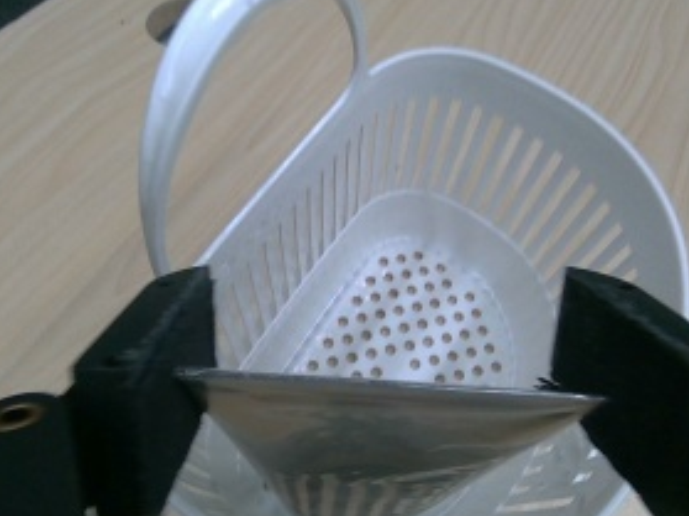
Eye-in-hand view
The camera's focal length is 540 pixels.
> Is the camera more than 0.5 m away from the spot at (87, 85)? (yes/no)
No.
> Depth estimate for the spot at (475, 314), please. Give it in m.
Roughly 0.242 m.
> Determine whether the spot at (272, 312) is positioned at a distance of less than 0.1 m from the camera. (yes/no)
No.
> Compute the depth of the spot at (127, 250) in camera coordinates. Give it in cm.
I'd estimate 25.0 cm.
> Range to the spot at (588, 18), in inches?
I'd estimate 13.9 in.
